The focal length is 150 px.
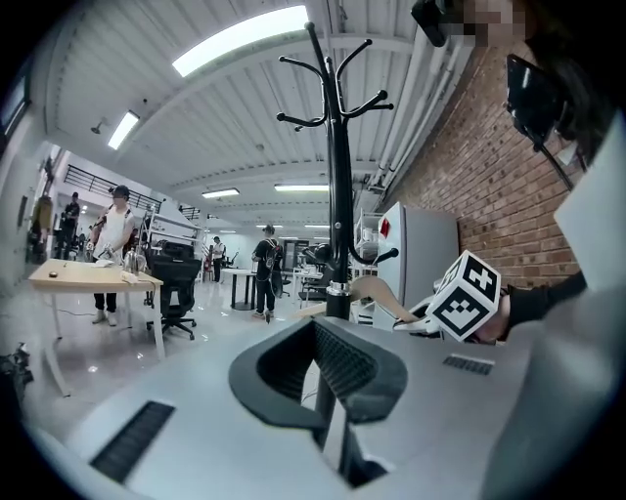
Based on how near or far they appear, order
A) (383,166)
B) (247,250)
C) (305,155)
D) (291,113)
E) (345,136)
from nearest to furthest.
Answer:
1. (345,136)
2. (291,113)
3. (383,166)
4. (305,155)
5. (247,250)

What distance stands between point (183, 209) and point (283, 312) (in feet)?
15.125

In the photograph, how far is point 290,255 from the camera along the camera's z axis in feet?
15.812

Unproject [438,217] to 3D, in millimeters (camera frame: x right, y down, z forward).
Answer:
(1008, -251, 959)

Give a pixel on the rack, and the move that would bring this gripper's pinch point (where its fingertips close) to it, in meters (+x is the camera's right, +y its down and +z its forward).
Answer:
(338,194), offset (0.041, -0.155, 0.157)

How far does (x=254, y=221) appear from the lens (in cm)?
455.1

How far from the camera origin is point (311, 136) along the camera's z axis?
194.6 cm

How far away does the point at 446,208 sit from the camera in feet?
3.710

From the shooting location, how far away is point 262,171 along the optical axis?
2682mm

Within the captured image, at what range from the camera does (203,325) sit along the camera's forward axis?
1771 millimetres

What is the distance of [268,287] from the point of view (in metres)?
2.557

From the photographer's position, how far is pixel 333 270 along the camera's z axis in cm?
28.4

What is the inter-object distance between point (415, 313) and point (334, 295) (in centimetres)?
15.4

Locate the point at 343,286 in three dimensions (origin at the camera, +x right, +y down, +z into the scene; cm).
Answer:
(5.9, 7.3, 27.4)

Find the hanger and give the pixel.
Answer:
[379, 290]

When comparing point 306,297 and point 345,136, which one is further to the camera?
point 306,297

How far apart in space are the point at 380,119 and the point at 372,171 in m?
0.990

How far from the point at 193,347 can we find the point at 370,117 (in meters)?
3.585

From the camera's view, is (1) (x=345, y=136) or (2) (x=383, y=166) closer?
(1) (x=345, y=136)
